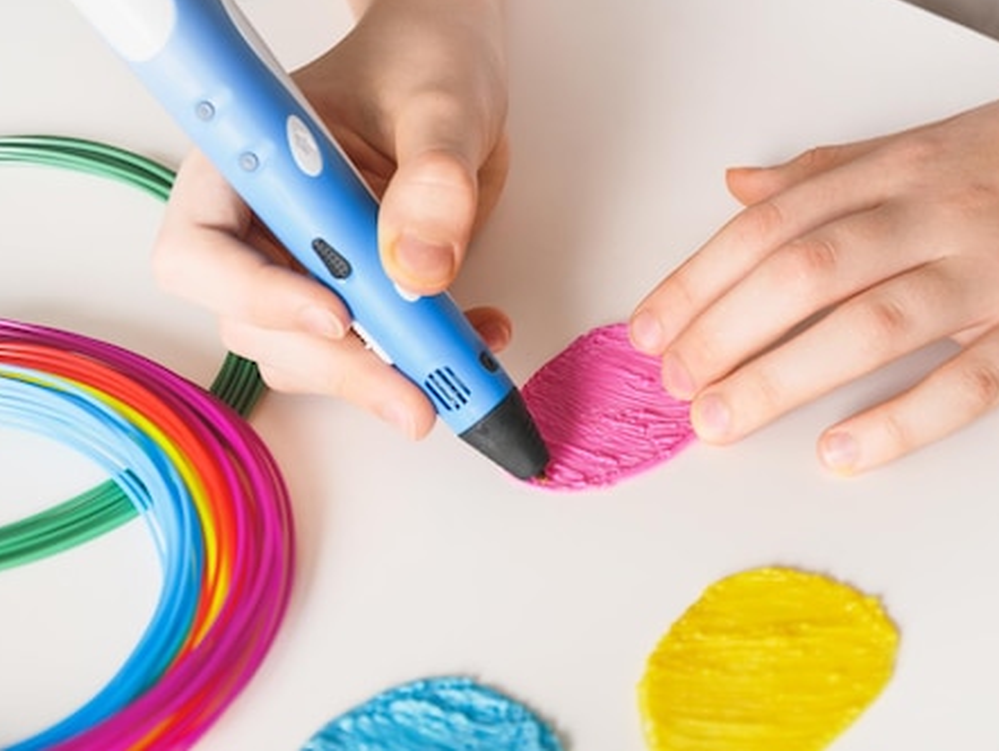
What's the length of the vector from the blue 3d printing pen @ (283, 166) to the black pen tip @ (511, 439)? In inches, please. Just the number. 4
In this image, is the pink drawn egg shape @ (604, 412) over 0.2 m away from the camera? Yes.
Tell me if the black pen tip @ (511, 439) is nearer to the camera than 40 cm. No.
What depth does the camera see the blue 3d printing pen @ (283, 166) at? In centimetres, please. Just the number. 53
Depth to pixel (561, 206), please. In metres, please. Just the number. 0.64
